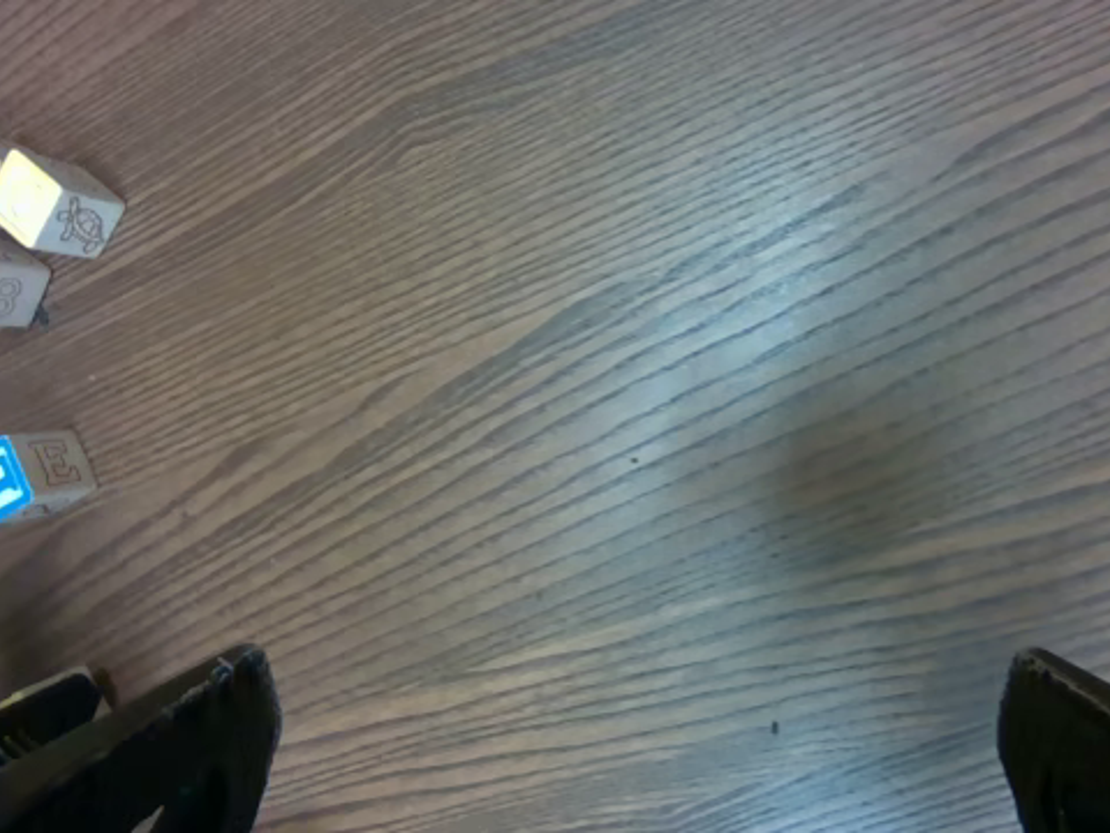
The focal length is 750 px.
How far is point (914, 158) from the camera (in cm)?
25.5
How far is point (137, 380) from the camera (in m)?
0.33
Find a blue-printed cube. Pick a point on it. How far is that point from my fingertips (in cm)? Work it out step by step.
Where the fingertips would meet: pixel (632, 689), depth: about 9.5 cm
Blue-printed cube: pixel (26, 475), depth: about 30.7 cm
Forward = object depth - fingertip depth = 30.7 - 9.5 = 21.2 cm
Right of the fingertips: about -25.1 cm
Down from the fingertips: about -0.9 cm
Distance = sqrt(forward^2 + right^2 + down^2) = sqrt(21.2^2 + (-25.1)^2 + (-0.9)^2) = 32.9 cm
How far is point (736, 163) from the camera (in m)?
0.27
